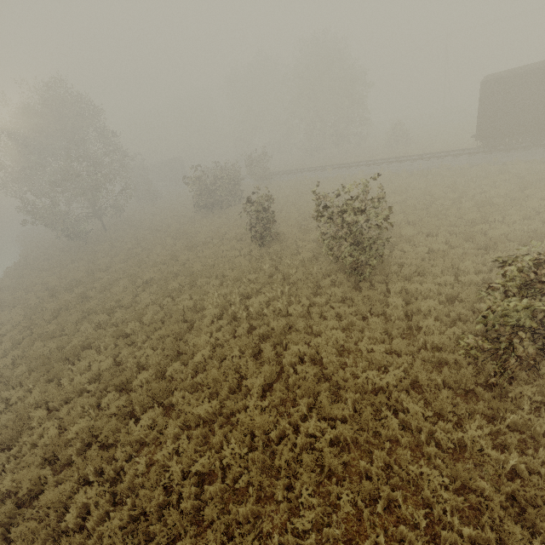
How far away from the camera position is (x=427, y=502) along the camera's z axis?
15.9 feet

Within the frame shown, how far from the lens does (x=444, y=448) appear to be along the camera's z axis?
17.9ft

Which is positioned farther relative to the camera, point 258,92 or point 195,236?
point 258,92

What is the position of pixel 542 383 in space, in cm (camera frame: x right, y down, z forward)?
(559, 230, 564)

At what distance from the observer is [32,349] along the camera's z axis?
11.8m

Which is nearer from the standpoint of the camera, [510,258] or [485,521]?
[485,521]

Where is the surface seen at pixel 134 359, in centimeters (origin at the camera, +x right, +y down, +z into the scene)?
(-516, 325, 1016)

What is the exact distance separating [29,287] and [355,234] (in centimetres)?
2357

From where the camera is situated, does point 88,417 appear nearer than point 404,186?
Yes

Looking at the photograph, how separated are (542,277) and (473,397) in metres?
2.98

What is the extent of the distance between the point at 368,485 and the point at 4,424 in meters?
11.3

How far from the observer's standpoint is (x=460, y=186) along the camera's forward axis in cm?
1675

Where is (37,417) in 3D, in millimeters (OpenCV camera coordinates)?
(-7432, 4583, 8602)

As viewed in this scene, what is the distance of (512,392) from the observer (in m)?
5.86

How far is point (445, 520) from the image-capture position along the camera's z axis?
4.55 meters

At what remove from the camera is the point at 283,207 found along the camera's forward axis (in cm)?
2308

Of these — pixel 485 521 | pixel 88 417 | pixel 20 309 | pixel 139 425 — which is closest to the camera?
pixel 485 521

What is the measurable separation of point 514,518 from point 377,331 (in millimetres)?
4414

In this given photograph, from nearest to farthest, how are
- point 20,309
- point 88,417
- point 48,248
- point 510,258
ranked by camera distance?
point 510,258, point 88,417, point 20,309, point 48,248

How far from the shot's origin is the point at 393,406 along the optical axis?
6.19 metres
